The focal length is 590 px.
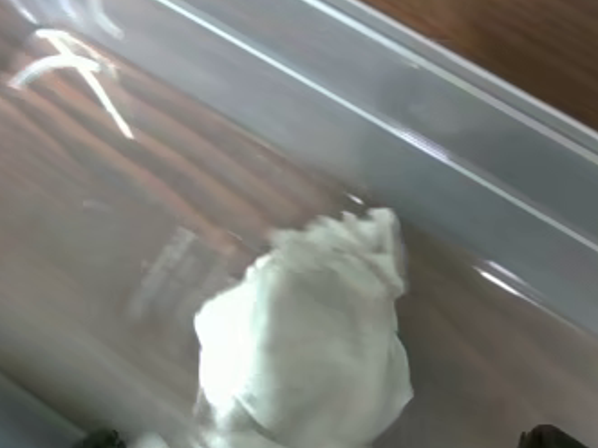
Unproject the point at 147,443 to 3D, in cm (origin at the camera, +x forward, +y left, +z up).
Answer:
(18.7, 4.9, -7.1)

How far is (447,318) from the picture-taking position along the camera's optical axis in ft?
0.620

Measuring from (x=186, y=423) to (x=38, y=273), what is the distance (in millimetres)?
72

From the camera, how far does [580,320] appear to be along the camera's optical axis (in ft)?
0.610

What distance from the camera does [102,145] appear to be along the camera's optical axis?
0.209 m

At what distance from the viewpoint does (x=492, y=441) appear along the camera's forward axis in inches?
7.10

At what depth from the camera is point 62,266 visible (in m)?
0.201

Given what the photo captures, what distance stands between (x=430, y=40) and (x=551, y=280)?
0.305 feet

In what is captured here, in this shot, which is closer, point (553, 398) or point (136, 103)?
point (553, 398)

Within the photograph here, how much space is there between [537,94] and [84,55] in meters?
0.161

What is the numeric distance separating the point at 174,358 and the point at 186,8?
0.125 metres

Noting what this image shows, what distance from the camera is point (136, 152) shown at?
0.207 meters

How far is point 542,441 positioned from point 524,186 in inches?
4.93

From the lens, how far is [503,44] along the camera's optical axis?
0.207 meters

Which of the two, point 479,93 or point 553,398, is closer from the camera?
point 553,398

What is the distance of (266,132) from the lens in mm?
206

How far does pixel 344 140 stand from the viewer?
20.3 centimetres

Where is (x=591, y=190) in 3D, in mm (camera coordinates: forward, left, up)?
(194, -98, 11)

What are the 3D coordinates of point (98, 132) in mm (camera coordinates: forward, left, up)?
(210, 70, 32)

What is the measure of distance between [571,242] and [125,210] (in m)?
0.151

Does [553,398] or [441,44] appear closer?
[553,398]
